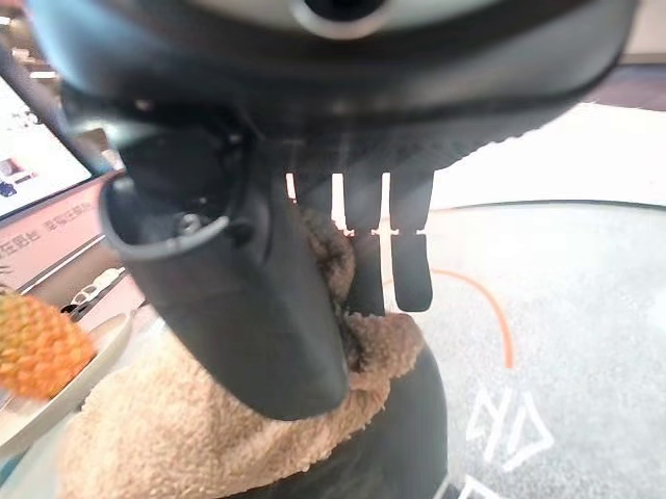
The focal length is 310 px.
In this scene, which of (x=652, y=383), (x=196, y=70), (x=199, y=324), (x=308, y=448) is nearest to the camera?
(x=196, y=70)

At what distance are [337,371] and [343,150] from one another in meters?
0.06

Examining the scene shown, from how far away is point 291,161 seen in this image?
0.07 meters

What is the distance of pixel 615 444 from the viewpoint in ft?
0.37

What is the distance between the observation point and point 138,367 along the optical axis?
0.391 feet

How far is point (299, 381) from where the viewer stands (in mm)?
82

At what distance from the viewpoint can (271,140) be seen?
6.1 cm

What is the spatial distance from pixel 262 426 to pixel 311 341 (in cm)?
3.6

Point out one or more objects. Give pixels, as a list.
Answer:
- cloth (187, 426)

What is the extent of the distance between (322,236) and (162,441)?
0.08 m

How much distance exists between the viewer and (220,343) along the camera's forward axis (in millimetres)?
71

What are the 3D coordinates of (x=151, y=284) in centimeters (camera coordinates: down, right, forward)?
(0.5, -3.4, 6.0)

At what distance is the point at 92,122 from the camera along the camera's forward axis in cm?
5.2

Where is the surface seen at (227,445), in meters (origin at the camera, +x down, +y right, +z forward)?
(0.053, -0.030, 0.091)

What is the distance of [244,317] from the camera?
6.7 cm

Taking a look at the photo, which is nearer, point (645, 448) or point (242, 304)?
point (242, 304)

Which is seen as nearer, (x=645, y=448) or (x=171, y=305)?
(x=171, y=305)
